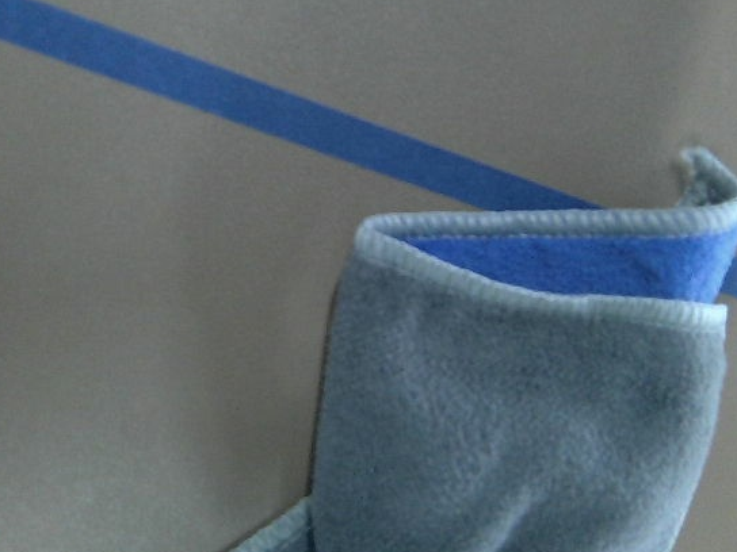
> Please estimate how far the surface at (344, 333) lies from the surface at (58, 126). (in cm)
7.6 cm
> What's the z-distance of the surface at (45, 89) from the camera? (in cm)
13.1 cm
> How far away does the surface at (669, 18) sit from the point where this was shot? (in cm)
15.3 cm
> What's farther from the viewpoint: the surface at (313, 403) or the surface at (58, 126)?
the surface at (313, 403)
> Calculate the distance from the surface at (45, 89) to the surface at (313, 403). (in cm)
9.2 cm
> Give me the depth of the surface at (344, 333). (in cm)
14.1 cm
